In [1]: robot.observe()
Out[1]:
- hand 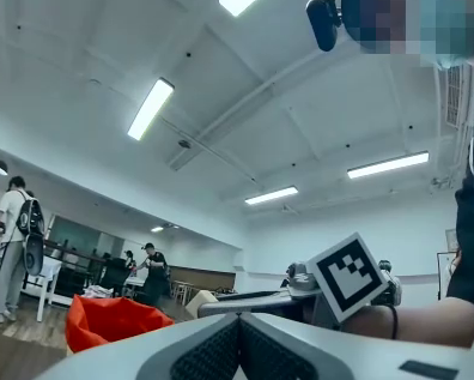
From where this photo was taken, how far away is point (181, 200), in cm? 415 cm
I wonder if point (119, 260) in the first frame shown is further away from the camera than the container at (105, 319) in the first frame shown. yes
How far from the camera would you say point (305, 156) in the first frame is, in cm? 337 cm
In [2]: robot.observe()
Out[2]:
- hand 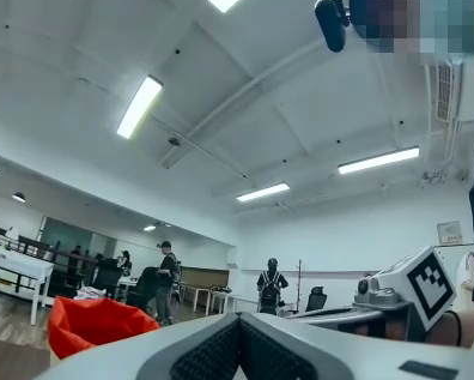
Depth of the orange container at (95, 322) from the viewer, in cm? 23 cm
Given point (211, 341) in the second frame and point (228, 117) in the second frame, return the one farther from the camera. point (228, 117) in the second frame
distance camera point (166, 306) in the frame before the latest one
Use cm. 385 cm
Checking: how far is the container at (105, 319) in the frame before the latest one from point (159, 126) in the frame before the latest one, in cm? 355 cm
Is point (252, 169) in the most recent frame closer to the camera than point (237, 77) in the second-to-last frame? no
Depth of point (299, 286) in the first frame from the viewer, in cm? 17 cm
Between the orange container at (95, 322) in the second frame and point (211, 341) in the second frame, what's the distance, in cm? 34 cm
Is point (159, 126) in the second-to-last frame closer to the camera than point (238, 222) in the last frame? yes
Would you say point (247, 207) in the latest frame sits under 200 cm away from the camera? no
